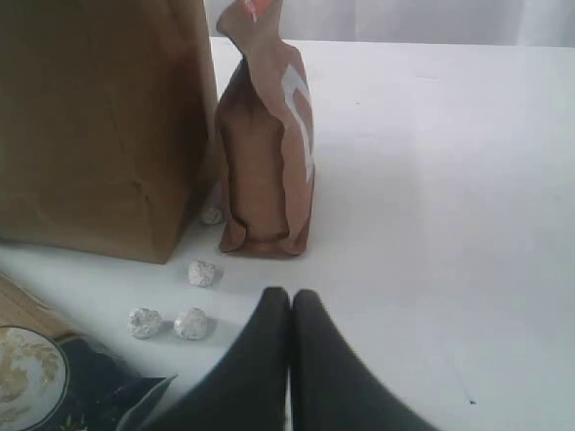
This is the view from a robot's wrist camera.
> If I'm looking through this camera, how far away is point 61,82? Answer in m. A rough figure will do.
about 0.28 meters
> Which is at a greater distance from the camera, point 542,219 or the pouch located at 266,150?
point 542,219
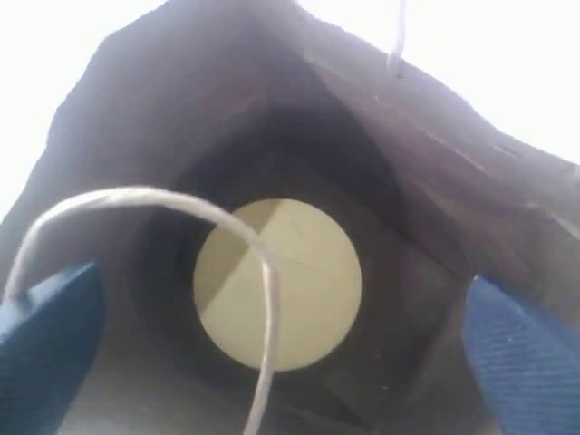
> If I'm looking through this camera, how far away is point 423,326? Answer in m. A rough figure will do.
about 0.36 meters
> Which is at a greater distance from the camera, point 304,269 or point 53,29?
point 53,29
